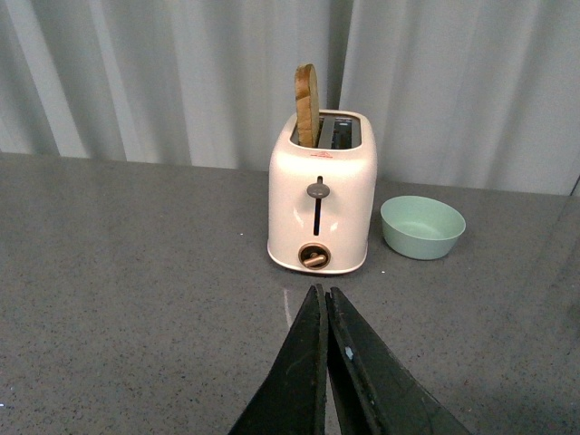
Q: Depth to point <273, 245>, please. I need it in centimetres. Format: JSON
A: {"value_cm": 47}
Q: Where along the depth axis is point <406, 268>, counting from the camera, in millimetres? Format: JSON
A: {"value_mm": 494}
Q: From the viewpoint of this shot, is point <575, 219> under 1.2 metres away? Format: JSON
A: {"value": true}
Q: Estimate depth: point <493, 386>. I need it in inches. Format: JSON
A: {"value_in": 14}
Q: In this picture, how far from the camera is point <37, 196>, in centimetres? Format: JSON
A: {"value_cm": 66}
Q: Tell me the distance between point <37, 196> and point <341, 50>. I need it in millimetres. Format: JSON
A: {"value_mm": 611}
